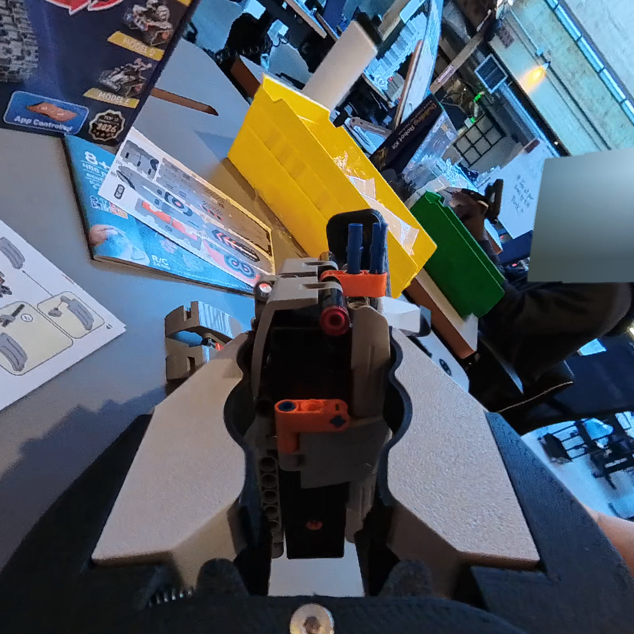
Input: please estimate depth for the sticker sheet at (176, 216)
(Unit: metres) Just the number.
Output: 0.350
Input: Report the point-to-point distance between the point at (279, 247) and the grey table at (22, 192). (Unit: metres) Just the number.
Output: 0.254
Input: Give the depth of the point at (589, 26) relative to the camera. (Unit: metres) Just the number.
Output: 4.991
